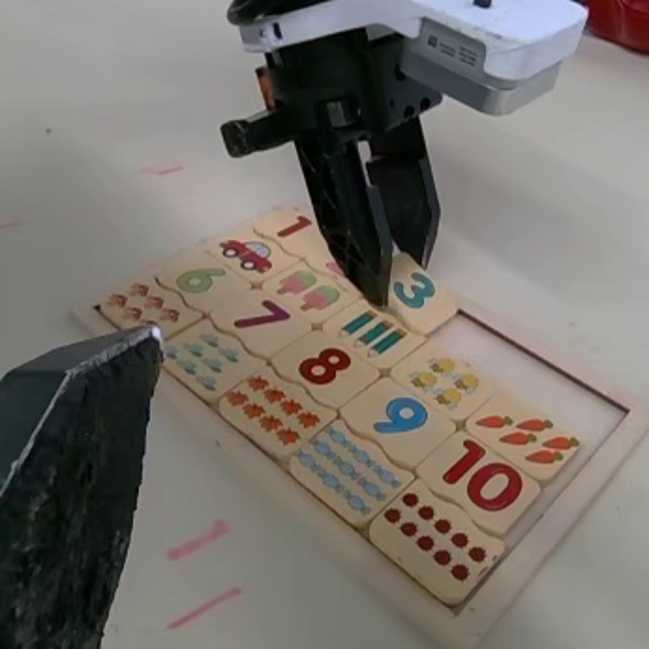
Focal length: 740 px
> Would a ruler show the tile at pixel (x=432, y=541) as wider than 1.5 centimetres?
yes
